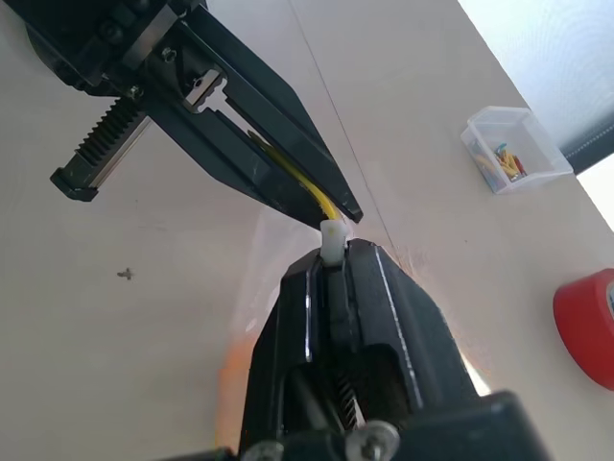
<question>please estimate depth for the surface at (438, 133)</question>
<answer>479 millimeters.</answer>
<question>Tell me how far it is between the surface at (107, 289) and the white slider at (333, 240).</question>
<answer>179 millimeters.</answer>
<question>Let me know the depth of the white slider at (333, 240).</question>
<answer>83 millimeters.</answer>
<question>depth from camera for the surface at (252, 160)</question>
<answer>109 millimeters.</answer>
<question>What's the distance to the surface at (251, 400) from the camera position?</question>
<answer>63 millimeters.</answer>
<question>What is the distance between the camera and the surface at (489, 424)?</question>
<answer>45 millimeters.</answer>
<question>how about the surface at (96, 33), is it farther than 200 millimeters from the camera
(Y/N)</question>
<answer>N.</answer>
